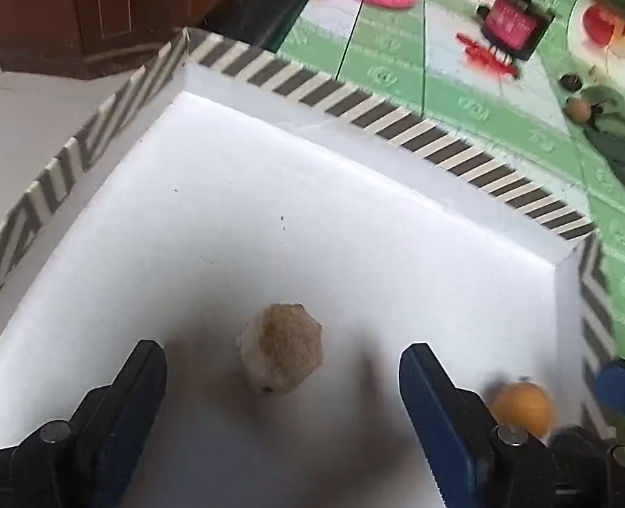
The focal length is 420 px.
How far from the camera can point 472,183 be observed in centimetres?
19.0

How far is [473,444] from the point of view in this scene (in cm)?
7.5

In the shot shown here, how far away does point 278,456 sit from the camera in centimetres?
12.6

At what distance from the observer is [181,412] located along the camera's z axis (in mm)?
124

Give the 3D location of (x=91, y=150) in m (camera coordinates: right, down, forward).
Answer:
(-0.077, -0.037, 0.132)

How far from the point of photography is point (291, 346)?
0.413 feet

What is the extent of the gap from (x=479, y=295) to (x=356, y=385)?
76 millimetres

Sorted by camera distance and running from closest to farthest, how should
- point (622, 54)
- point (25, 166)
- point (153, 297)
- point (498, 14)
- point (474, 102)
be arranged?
point (153, 297)
point (474, 102)
point (498, 14)
point (622, 54)
point (25, 166)

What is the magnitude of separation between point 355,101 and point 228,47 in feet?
0.202

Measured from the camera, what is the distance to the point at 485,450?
0.073 metres

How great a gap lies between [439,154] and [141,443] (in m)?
0.165

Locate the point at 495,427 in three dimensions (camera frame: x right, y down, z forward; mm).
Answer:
(40, 37, 81)

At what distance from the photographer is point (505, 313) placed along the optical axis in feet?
0.596

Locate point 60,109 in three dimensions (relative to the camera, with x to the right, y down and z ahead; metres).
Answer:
(-0.805, -0.467, 1.133)

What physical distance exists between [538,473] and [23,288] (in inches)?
6.06

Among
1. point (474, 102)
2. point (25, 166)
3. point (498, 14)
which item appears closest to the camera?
point (474, 102)

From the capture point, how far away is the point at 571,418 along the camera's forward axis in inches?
5.87

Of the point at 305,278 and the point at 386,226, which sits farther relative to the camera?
the point at 386,226

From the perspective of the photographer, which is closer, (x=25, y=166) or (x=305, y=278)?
(x=305, y=278)

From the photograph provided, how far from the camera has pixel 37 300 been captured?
0.123 metres

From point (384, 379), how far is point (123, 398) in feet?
0.315

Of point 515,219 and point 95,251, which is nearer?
point 95,251

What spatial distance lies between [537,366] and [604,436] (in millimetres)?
51
